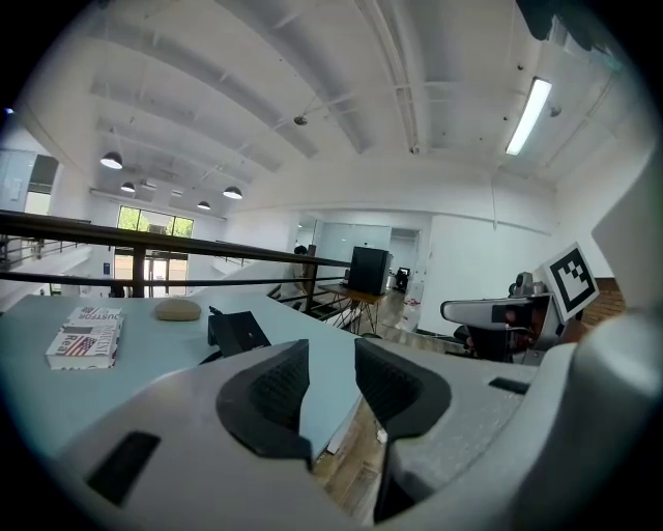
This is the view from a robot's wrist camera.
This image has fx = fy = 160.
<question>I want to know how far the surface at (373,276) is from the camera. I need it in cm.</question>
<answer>163.1 centimetres</answer>
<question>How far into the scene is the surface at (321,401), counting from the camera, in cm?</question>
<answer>26.1 centimetres</answer>
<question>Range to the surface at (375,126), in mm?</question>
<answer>2372 millimetres</answer>
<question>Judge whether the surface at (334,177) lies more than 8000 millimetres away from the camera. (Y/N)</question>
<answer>N</answer>
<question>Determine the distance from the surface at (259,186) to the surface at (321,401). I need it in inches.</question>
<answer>245.7 inches</answer>
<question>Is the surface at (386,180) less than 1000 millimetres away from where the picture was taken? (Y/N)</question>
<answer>N</answer>
